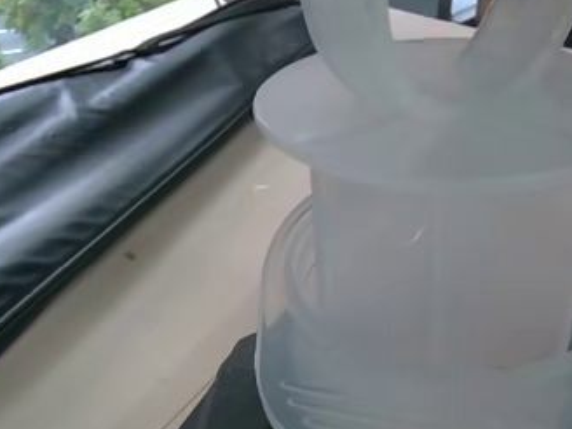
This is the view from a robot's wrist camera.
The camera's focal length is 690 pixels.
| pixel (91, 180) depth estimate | 41.8 centimetres. |
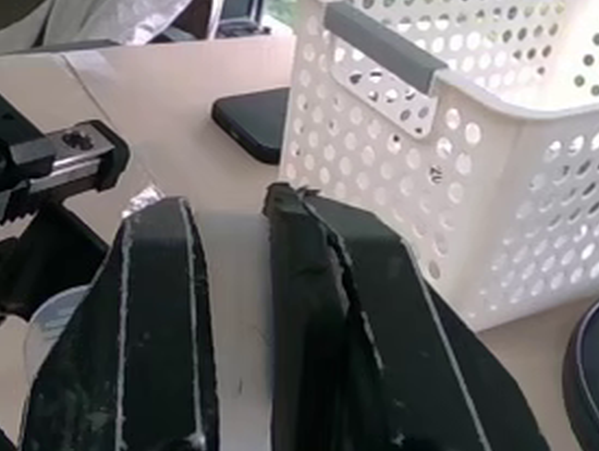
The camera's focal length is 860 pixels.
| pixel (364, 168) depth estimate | 41.9 centimetres. |
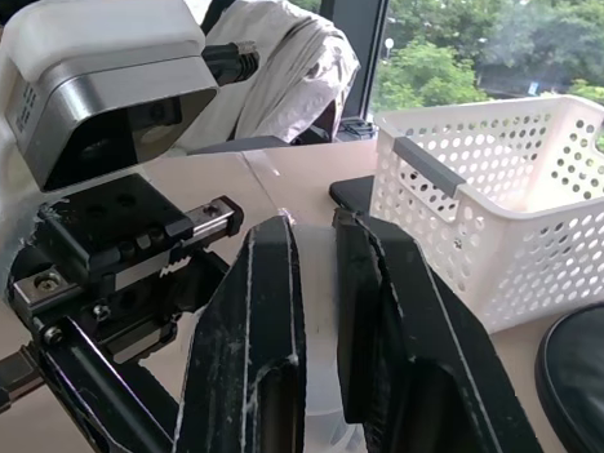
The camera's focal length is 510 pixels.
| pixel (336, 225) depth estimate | 9.2 centimetres. |
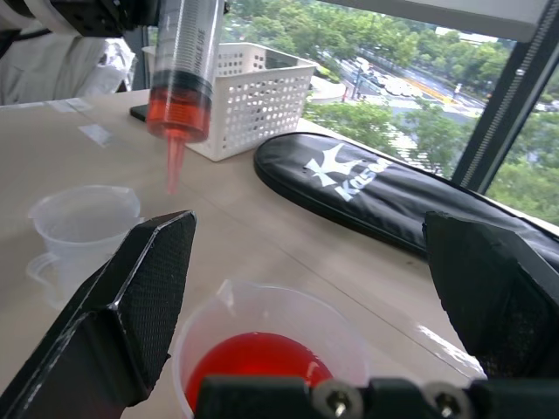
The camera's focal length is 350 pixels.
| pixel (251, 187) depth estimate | 47.0 centimetres. |
